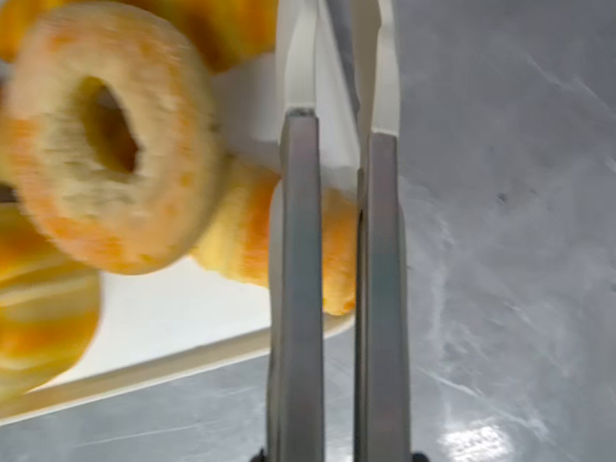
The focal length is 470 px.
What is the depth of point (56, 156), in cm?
17.2
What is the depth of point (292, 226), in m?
0.085
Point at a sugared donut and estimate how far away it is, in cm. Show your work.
Pixel: (122, 212)
Endpoints: (10, 155), (216, 120)
Span in pixels = √((216 − 10)² + (155 − 120)²) = 209 px
Real span ≈ 7.7 cm
Depth = focal length × real span ÷ span in pixels = 470 × 7.7 ÷ 209 = 17.3 cm
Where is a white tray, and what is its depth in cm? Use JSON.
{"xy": [183, 322], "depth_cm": 23.7}
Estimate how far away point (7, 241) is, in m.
0.200
